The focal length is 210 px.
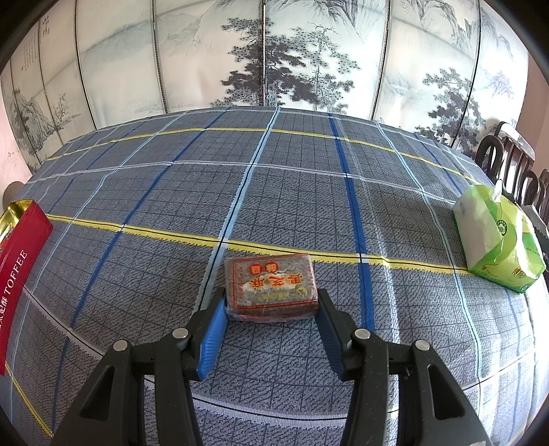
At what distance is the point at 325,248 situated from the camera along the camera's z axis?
15.2 cm

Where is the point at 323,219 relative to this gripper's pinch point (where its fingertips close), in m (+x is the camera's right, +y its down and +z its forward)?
(0.043, -0.051, 0.041)

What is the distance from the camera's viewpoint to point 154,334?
0.107 metres

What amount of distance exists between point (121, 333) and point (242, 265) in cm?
9.8

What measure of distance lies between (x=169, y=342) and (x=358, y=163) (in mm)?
260

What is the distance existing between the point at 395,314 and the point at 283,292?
3.15 inches

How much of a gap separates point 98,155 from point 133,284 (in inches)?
13.25

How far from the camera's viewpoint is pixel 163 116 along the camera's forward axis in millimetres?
384

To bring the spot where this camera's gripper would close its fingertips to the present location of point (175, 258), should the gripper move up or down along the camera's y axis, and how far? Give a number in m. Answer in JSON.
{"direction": "up", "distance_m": 0.020}

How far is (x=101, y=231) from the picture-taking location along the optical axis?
159 mm

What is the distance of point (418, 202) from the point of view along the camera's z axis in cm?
19.3

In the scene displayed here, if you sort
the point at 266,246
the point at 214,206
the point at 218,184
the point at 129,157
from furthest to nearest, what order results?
the point at 129,157 > the point at 218,184 > the point at 214,206 > the point at 266,246

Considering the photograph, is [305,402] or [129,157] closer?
[305,402]

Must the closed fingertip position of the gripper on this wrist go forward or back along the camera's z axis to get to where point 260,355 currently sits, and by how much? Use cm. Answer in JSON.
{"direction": "back", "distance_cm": 2.7}

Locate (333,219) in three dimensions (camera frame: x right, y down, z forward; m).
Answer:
(0.052, -0.014, 0.170)

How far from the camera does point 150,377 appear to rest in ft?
0.294

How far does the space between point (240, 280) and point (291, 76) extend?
0.854 m

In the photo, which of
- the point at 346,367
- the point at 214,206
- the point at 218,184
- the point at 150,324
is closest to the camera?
the point at 346,367

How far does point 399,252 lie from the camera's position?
0.489 ft

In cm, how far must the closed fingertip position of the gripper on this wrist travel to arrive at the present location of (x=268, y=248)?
3.6

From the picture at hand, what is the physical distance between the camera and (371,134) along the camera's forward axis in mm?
311

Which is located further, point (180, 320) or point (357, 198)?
point (357, 198)

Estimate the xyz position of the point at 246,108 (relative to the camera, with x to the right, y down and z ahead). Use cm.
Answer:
(-5.0, -26.6, 37.5)

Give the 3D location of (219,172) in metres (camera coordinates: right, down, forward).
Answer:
(-0.054, -0.069, 0.213)

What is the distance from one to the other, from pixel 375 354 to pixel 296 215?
5.07 inches

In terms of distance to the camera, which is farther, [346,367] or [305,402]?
[305,402]

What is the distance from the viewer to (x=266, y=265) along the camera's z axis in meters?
0.115
